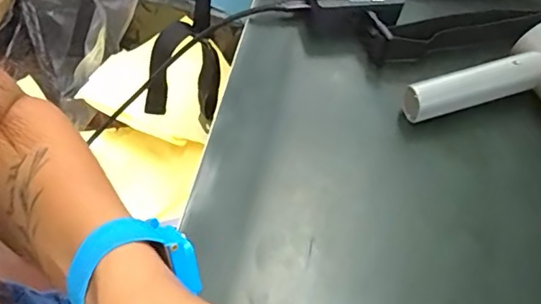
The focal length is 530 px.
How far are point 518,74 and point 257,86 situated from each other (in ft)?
0.65

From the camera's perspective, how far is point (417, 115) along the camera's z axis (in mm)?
403

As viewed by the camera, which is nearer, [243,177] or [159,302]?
[159,302]

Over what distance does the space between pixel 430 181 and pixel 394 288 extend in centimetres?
8.6

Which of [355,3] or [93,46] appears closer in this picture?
[355,3]

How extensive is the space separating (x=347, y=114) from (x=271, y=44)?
3.87 inches

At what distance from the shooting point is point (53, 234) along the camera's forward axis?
9.94 inches

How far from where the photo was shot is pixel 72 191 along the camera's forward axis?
0.854 feet

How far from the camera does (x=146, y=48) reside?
0.93m

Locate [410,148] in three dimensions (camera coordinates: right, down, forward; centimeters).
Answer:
(10.5, -0.4, 39.9)

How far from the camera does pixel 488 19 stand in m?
0.45

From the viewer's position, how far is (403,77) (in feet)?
1.46

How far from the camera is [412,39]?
0.43 meters

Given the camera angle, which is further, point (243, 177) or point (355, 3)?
point (355, 3)

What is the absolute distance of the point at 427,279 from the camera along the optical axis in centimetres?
34.5

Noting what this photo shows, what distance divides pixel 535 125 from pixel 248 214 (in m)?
0.24

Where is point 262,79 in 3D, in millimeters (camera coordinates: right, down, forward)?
(-7, -61, 433)

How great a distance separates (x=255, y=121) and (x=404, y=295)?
0.16 m

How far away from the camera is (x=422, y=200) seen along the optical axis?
0.37 m

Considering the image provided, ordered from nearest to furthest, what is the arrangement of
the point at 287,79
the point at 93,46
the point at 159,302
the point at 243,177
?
the point at 159,302, the point at 243,177, the point at 287,79, the point at 93,46

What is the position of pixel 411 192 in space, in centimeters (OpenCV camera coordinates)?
(9.9, 2.8, 37.7)

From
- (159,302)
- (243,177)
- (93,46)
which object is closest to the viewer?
(159,302)

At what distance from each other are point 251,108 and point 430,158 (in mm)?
140
